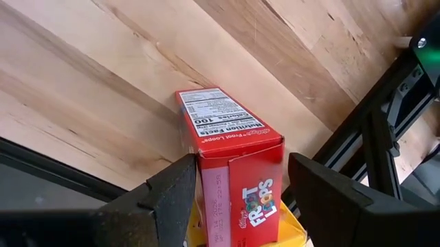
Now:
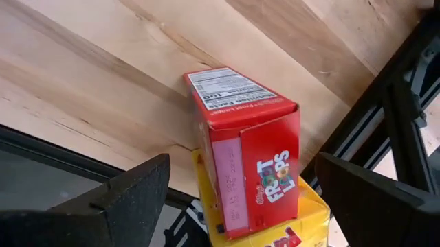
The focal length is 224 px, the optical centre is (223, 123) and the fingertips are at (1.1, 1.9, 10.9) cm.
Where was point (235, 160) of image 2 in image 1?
[222, 186]
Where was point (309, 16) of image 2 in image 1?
[298, 45]
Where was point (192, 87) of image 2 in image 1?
[183, 108]
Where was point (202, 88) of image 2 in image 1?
[193, 110]
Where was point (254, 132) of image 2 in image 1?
[242, 161]
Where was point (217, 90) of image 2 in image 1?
[208, 114]
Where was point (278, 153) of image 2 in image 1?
[263, 181]
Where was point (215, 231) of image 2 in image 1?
out of view
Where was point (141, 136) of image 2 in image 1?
[128, 149]
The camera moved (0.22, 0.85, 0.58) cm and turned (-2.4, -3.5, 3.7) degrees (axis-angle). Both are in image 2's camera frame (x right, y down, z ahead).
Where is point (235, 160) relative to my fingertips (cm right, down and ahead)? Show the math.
Match in image 1: (222, 186)
Lens distortion: small
Corrected for the turn = (222, 186) rotated by (2.4, 3.5, -3.7) degrees = (239, 176)
Disparity in y = 176 - 160 = 16 px
Pixels from centre = 176 - 123 = 53 px
Depth = (focal length * move down - pixels from centre * move ahead) / disparity = (224 * 0.85 - 53 * 0.58) / 16 = (190.4 - 30.74) / 16 = 159.66 / 16 = 10.0 cm
Right of the camera = (x - centre x) * depth / focal length = (235 - 223) * 10.0 / 224 = 0.5 cm
Down from the camera = (y - centre y) * depth / focal length = (160 - 123) * 10.0 / 224 = 1.7 cm
From the fingertips = (right, down, depth) - fingertips = (0.5, 1.7, 10.0) - (1.1, 1.9, 10.9) = (-0.6, -0.2, -0.9) cm
Would closing now pinch that exact spot? yes
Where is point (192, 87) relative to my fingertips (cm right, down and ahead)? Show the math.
Match in image 1: (183, 108)
Lens distortion: small
Corrected for the turn = (183, 108) rotated by (2.4, 3.5, -3.7) degrees = (196, 101)
Disparity in y = 101 - 87 = 14 px
Pixels from centre = 101 - 123 = -22 px
Depth = (focal length * move down - pixels from centre * move ahead) / disparity = (224 * 0.85 - (-22) * 0.58) / 14 = (190.4 - (-12.76)) / 14 = 203.16 / 14 = 14.5 cm
Right of the camera = (x - centre x) * depth / focal length = (192 - 223) * 14.5 / 224 = -2.0 cm
Down from the camera = (y - centre y) * depth / focal length = (87 - 123) * 14.5 / 224 = -2.3 cm
From the fingertips = (right, down, depth) - fingertips = (-2.0, -2.3, 14.5) - (1.1, 1.9, 10.9) = (-3.1, -4.2, 3.6) cm
Would closing now pinch that exact spot? no
